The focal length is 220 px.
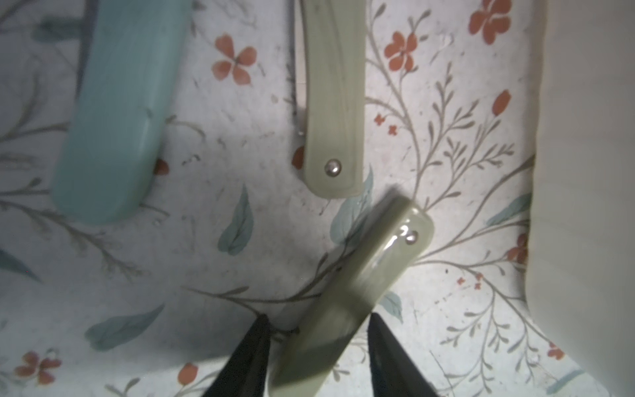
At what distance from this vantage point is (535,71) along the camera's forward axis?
0.088 metres

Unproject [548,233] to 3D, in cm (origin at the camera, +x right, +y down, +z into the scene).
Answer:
(9.3, 1.3, 8.9)

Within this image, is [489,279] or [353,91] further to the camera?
[489,279]

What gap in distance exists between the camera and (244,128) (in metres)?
0.077

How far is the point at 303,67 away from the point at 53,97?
7.7 centimetres

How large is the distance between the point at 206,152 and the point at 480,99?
106 mm

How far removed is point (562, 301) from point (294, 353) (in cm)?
10.9

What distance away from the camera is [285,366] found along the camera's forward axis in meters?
0.091

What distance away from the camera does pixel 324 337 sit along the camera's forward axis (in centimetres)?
9.0

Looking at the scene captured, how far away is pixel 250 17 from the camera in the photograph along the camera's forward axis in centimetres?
7.0

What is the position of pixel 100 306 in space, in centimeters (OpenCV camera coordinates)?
(-8.2, 3.8, 8.4)

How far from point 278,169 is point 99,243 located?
0.224 feet

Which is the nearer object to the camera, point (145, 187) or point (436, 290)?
point (145, 187)

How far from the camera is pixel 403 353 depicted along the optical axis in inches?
2.83

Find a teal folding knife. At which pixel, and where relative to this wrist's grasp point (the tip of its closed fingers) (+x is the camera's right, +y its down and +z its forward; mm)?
(116,113), offset (-60, -74, -29)

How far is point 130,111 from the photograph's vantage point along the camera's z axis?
66mm

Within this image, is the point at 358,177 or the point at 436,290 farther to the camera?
the point at 436,290

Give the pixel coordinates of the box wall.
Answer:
(584, 172)

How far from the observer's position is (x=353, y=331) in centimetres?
9.2
